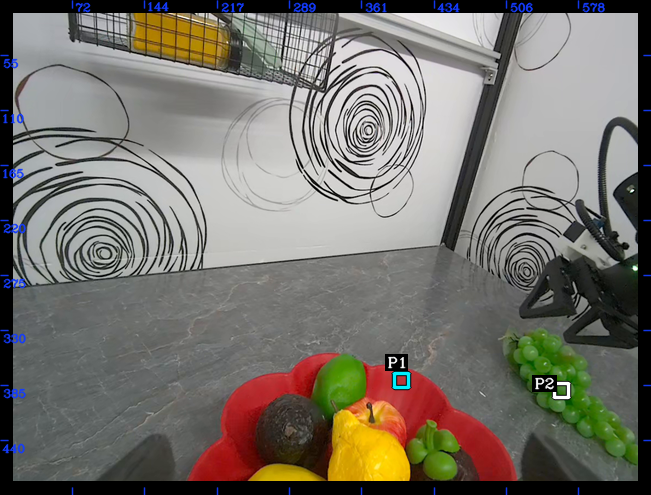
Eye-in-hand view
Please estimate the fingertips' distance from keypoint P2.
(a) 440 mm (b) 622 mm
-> a
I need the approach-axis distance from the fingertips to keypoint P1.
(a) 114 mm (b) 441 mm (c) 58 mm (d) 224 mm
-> d
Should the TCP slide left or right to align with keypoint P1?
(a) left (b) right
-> b
